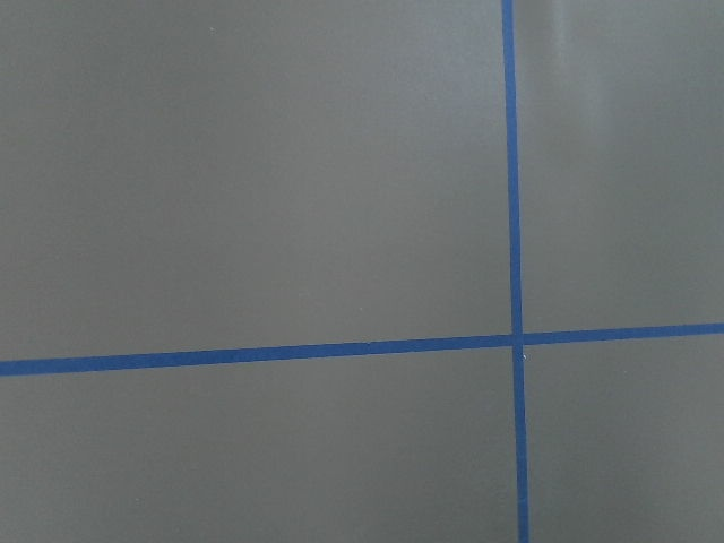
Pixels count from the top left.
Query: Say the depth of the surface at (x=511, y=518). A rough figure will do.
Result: 45 cm.
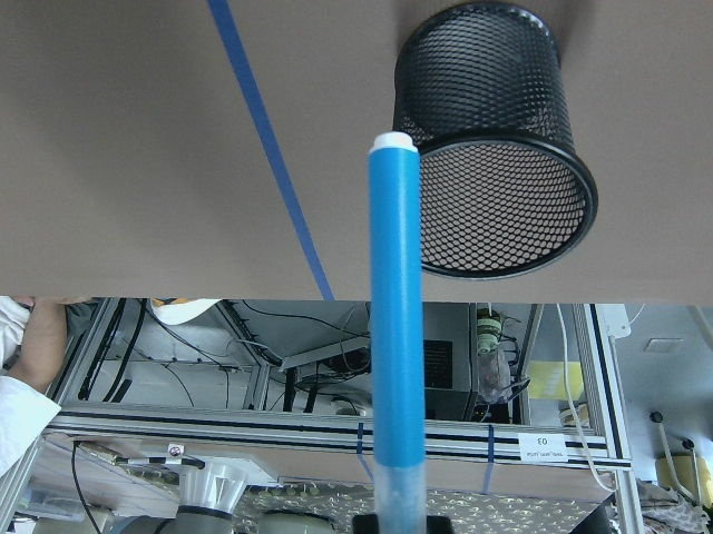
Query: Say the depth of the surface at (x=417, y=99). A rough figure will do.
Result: 23 cm.
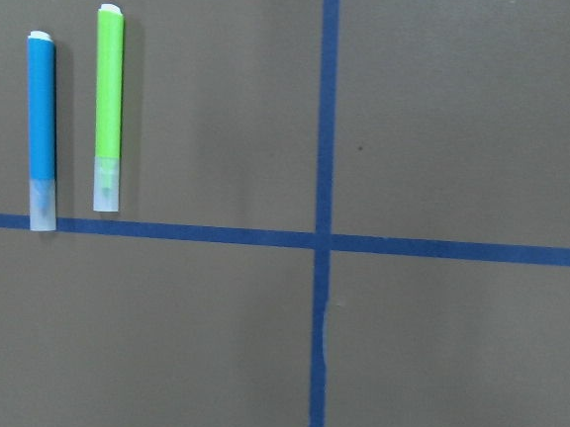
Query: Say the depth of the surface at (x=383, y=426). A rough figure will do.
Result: 28 cm.
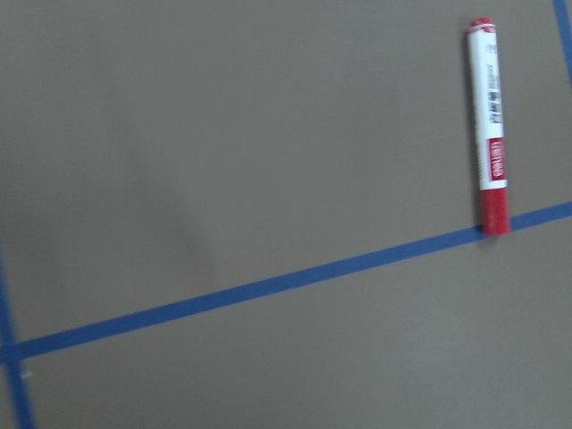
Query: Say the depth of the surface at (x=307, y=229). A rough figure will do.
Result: 27 cm.
